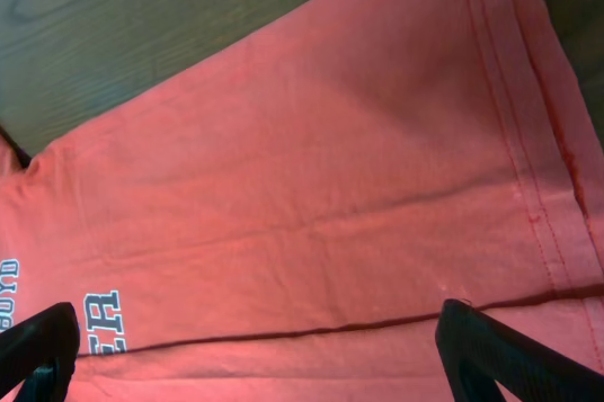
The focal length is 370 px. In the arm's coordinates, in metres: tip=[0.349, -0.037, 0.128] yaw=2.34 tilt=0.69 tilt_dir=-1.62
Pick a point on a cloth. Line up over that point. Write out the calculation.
Cloth: pixel (352, 177)
Going straight down, the gripper lands at: (371, 268)
Offset right in the image ≈ -0.011 m
Offset up in the image ≈ 0.055 m
Image right, in the arm's axes = (cos(yaw), sin(yaw)) = (cos(2.34), sin(2.34)) = (-0.696, 0.718)
Image up, in the arm's axes = (-sin(yaw), cos(yaw)) = (-0.718, -0.696)
Move = offset right × image right + offset up × image up = -0.011 × (-0.696, 0.718) + 0.055 × (-0.718, -0.696) = (-0.032, -0.046) m
Target = tip + move = (0.349, -0.037) + (-0.032, -0.046) = (0.317, -0.083) m
Distance to move = √((-0.032)² + (-0.046)²) = 0.056 m
Lined up to begin with (within 0.02 m)? 0.056 ≥ 0.02, so no
